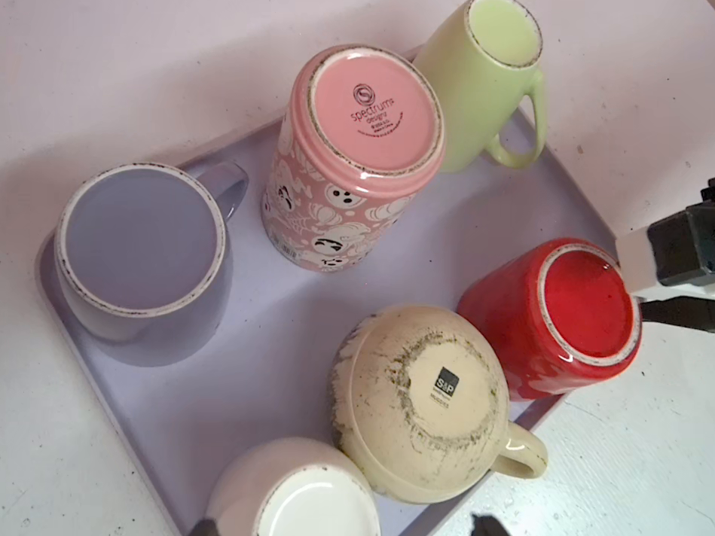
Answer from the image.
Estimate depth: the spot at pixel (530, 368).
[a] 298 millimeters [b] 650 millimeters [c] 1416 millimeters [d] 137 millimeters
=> a
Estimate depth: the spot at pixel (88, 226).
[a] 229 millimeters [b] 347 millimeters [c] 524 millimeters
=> a
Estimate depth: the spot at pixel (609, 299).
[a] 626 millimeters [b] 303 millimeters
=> b
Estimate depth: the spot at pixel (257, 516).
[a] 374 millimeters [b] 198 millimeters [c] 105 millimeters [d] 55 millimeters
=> b
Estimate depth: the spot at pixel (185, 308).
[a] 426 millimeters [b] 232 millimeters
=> b
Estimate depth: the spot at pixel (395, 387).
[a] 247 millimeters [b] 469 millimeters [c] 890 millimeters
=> a
